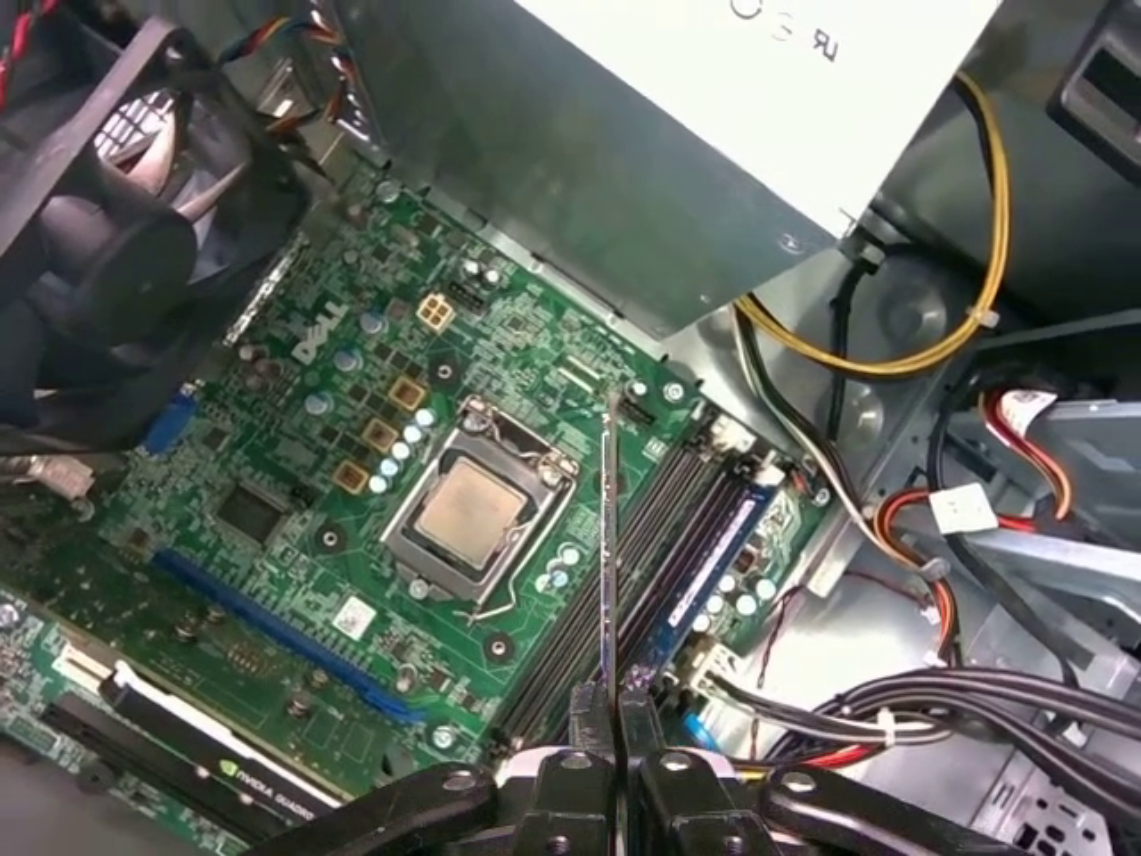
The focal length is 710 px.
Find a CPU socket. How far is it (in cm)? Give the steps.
Position in the image: (489, 498)
Edges: (431, 588), (528, 432)
Span in the image = √((528 - 431)² + (588 - 432)²) = 184 px
Real span ≈ 6.8 cm
Distance from the camera = focal length × real span / span in the image = 710 × 6.8 / 184 = 26.2 cm
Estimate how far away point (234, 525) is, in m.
0.26
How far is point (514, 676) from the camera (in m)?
0.27
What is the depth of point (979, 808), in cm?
30.7
